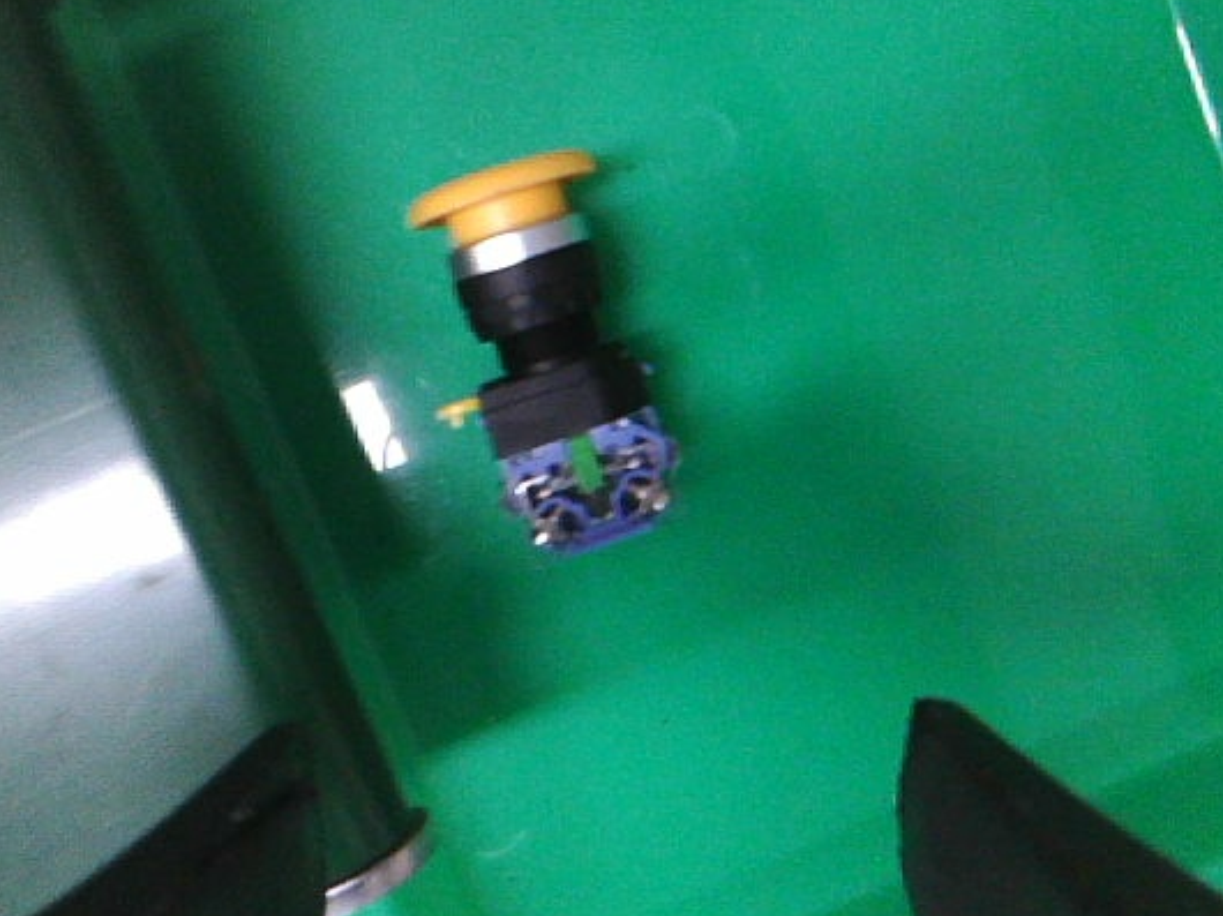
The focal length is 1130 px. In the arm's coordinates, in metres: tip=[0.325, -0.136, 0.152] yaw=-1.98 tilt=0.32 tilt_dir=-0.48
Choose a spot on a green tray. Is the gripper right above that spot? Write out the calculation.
Green tray: pixel (974, 245)
Where the gripper would land: (611, 610)
Offset right in the image: about 0.083 m
Offset up in the image: about 0.080 m
Image right, in the arm's axes = (cos(yaw), sin(yaw)) = (cos(-1.98), sin(-1.98)) = (-0.398, -0.917)
Image up, in the arm's axes = (-sin(yaw), cos(yaw)) = (0.917, -0.398)
Move = offset right * image right + offset up * image up = 0.083 * (-0.398, -0.917) + 0.080 * (0.917, -0.398) = (0.040, -0.108) m
Goal = tip + move = (0.325, -0.136) + (0.040, -0.108) = (0.365, -0.244) m
Length of the move = sqrt(0.040^2 + (-0.108)^2) = 0.115 m
Lined up (within 0.02 m)? 0.115 >= 0.02, so no
